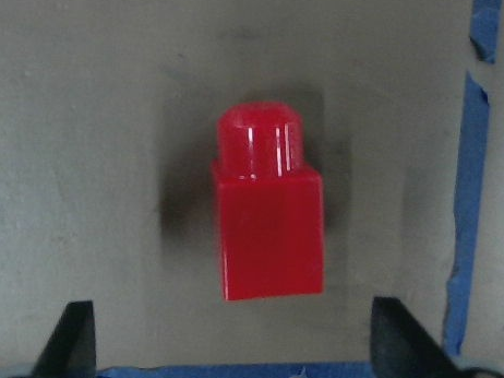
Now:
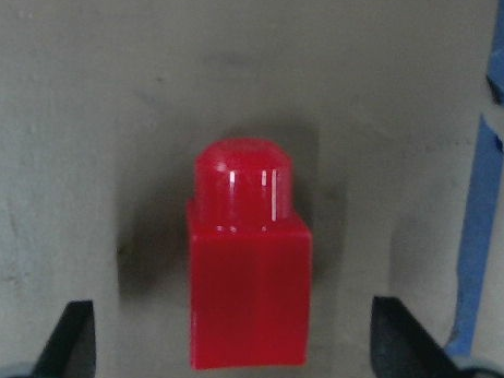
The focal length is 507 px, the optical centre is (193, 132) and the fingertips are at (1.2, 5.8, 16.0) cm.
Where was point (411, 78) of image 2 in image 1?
[403, 42]
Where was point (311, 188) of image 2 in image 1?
[320, 144]
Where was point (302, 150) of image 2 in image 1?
[310, 110]
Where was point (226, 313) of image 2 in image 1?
[251, 249]
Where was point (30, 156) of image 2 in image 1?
[72, 130]
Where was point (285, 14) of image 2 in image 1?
out of view
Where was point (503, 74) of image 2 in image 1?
[484, 33]
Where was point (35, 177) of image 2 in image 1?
[77, 148]
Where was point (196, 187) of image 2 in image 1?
[219, 143]
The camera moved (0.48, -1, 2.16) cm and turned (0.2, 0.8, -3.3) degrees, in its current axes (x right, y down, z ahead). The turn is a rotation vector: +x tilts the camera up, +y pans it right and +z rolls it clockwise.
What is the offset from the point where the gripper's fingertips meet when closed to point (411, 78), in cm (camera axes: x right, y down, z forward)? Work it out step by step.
Match in image 1: (403, 42)
Lens distortion: small
Without the rotation = (403, 42) rotated by (-0.2, -0.8, 3.3) degrees = (399, 56)
Disparity in y = 56 - 78 = -22 px
Pixels from centre = 56 - 132 = -76 px
Depth = (focal length × move down - pixels from centre × move ahead) / disparity = (507 × (-1) - (-76) × 2.16) / (-22) = (-507 - (-164.16)) / (-22) = -342.84 / (-22) = 15.6 cm
Right of the camera = (x - centre x) × depth / focal length = (411 - 193) × 15.6 / 507 = 6.7 cm
Down from the camera = (y - centre y) × depth / focal length = (78 - 132) × 15.6 / 507 = -1.7 cm
From the fingertips = (right, down, depth) - fingertips = (6.7, -1.7, 15.6) - (1.2, 5.8, 16.0) = (5.5, -7.5, -0.4) cm
Between the fingers? no
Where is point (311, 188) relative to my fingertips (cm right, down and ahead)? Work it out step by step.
Match in image 1: (320, 144)
Lens distortion: small
Without the rotation = (320, 144) rotated by (-0.2, -0.8, 3.3) degrees = (312, 153)
Disparity in y = 153 - 188 = -35 px
Pixels from centre = 153 - 132 = 21 px
Depth = (focal length × move down - pixels from centre × move ahead) / disparity = (507 × (-1) - 21 × 2.16) / (-35) = (-507 - 45.36) / (-35) = -552.36 / (-35) = 15.8 cm
Right of the camera = (x - centre x) × depth / focal length = (311 - 193) × 15.8 / 507 = 3.7 cm
Down from the camera = (y - centre y) × depth / focal length = (188 - 132) × 15.8 / 507 = 1.7 cm
From the fingertips = (right, down, depth) - fingertips = (3.7, 1.7, 15.8) - (1.2, 5.8, 16.0) = (2.5, -4.1, -0.2) cm
Between the fingers? no
